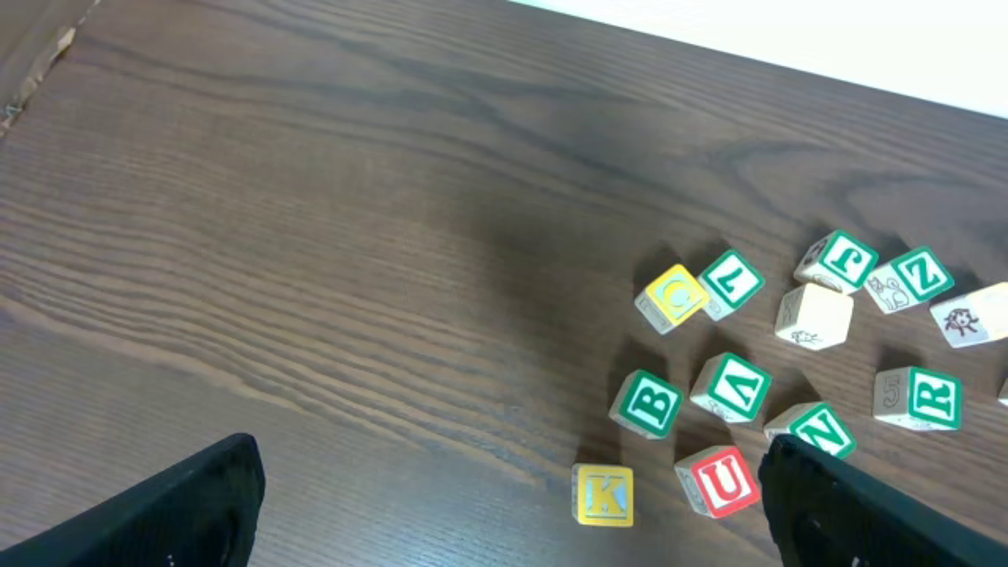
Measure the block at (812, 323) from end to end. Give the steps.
True size: about 3.9 cm
Endpoints: (804, 347), (824, 289)
Apparent size = sqrt((824 - 804)^2 + (347 - 289)^2) = 61 px
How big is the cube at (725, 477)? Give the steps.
True size: about 3.8 cm
Endpoints: (687, 496), (748, 466)
Apparent size = sqrt((748 - 687)^2 + (496 - 466)^2) = 68 px
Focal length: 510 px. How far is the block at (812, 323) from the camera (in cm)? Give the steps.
Distance = focal length * true size / apparent size = 510 * 3.9 / 61 = 32.6 cm
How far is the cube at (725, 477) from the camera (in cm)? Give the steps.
Distance = focal length * true size / apparent size = 510 * 3.8 / 68 = 28.5 cm
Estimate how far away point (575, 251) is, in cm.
35.3
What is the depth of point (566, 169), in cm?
37.2
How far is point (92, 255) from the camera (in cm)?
34.9
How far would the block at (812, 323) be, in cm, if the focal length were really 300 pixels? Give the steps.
Distance = focal length * true size / apparent size = 300 * 3.9 / 61 = 19.2 cm
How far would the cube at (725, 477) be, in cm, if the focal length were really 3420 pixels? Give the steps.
Distance = focal length * true size / apparent size = 3420 * 3.8 / 68 = 191.1 cm
